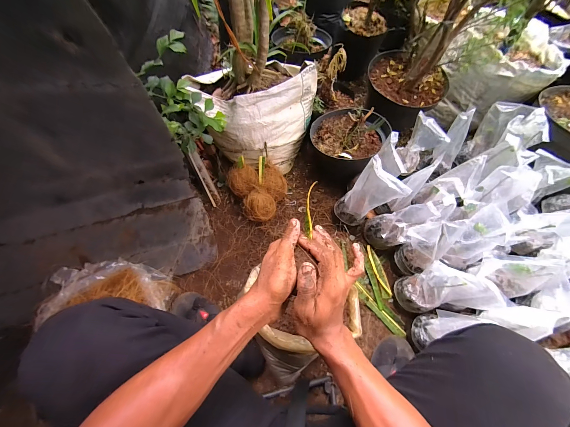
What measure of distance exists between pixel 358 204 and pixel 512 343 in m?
0.417

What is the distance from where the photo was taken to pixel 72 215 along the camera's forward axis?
69.9 centimetres

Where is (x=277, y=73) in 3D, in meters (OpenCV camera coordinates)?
(-0.024, -0.469, 0.809)

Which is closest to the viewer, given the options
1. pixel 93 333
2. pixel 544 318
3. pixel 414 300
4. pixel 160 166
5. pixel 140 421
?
pixel 140 421

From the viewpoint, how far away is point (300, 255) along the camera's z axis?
1.014ft

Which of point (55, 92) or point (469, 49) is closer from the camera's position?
point (55, 92)

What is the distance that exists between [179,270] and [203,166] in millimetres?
348

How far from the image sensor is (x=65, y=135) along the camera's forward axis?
54.2 cm

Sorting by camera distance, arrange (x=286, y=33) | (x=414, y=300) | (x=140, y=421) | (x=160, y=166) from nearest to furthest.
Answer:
1. (x=140, y=421)
2. (x=414, y=300)
3. (x=160, y=166)
4. (x=286, y=33)

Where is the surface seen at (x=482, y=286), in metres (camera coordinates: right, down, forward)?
(0.377, 0.140, 0.461)

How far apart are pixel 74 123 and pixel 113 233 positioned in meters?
0.318

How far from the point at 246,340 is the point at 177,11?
108.1cm

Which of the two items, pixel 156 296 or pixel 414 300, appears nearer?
pixel 156 296

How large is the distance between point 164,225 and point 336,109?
0.681m

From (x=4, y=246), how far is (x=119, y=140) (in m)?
0.485

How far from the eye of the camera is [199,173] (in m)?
0.786

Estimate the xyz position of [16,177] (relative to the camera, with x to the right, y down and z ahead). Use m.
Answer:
(-0.720, -0.098, 0.646)

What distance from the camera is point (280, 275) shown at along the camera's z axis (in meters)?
0.280

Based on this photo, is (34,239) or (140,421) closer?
(140,421)

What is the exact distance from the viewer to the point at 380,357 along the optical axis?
0.580m

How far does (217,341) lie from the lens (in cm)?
26.9

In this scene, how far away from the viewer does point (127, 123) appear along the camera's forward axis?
51.8cm

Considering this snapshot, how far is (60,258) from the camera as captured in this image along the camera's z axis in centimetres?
69.7
